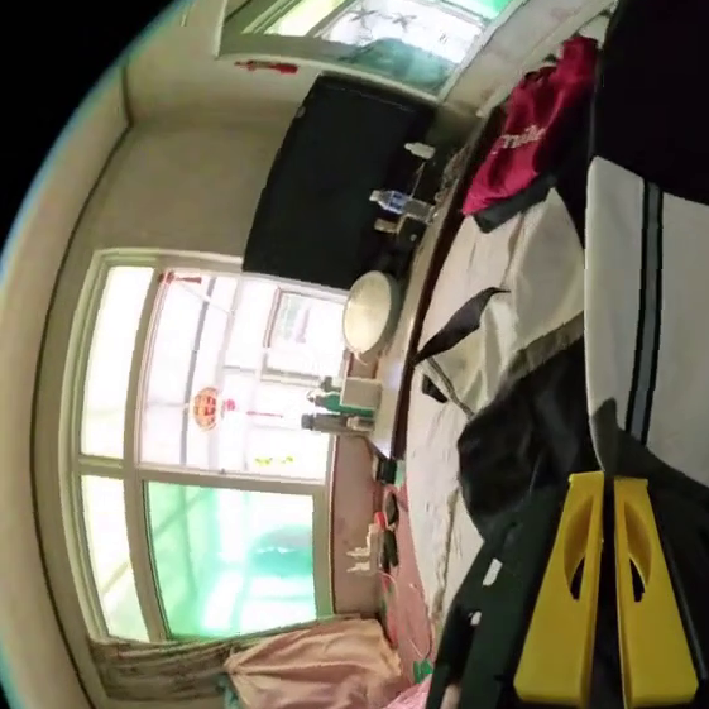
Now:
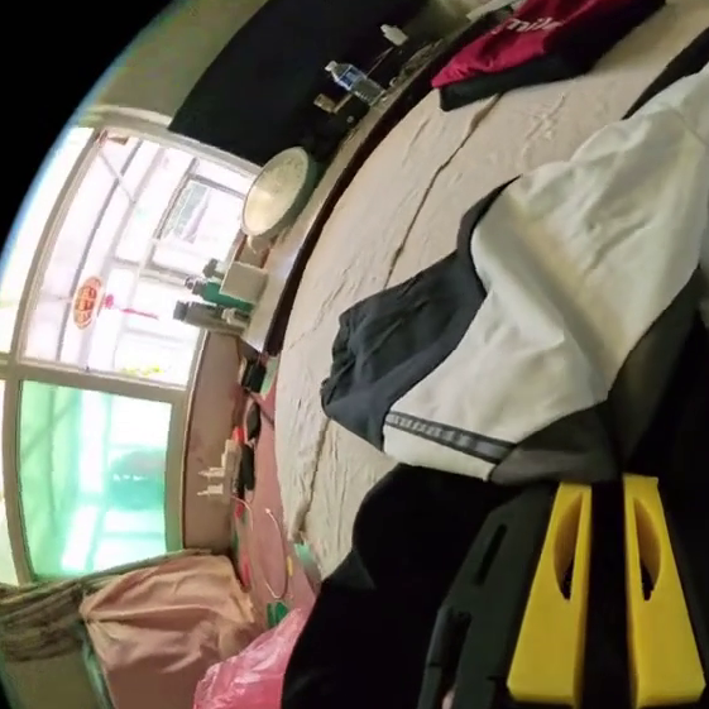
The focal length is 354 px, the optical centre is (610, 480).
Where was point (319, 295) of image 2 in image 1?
[428, 408]
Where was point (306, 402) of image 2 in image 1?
[433, 506]
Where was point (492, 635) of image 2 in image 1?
on the gripper
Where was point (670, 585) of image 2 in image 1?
moved
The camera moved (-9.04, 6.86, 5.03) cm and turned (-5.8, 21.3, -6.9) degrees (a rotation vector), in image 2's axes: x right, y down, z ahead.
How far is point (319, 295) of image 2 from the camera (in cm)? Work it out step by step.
In image 1: (428, 408)
Lens distortion: too large to triangulate
Depth by eye ≈ 49.4 cm
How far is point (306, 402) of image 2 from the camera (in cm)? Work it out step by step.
In image 1: (433, 506)
Lens distortion: too large to triangulate
Depth by eye ≈ 46.2 cm
